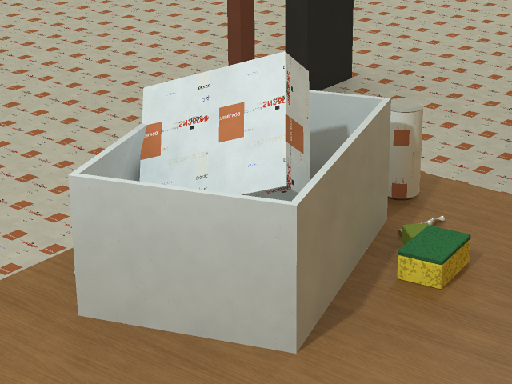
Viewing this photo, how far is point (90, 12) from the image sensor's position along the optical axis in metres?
6.01

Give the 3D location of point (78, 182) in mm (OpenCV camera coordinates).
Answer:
(-192, -10, 1298)

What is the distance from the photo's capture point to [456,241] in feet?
4.76

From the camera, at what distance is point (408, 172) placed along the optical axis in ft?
5.42

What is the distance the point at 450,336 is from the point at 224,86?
38.9cm

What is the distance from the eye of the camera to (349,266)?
4.747 feet

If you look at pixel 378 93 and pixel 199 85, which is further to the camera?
pixel 378 93

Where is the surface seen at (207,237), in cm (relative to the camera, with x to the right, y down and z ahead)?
(-5.1, 4.7, 126.5)

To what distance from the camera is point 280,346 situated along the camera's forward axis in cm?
128.2

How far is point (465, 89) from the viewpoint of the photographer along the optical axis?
4.75 m

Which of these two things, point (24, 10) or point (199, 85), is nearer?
point (199, 85)

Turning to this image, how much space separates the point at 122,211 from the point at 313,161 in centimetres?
38.8

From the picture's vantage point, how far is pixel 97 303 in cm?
134.7

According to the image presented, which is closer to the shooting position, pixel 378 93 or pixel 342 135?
pixel 342 135

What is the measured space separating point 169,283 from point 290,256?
0.15 m

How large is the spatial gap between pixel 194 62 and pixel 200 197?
12.900ft

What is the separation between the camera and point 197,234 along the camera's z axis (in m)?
1.27
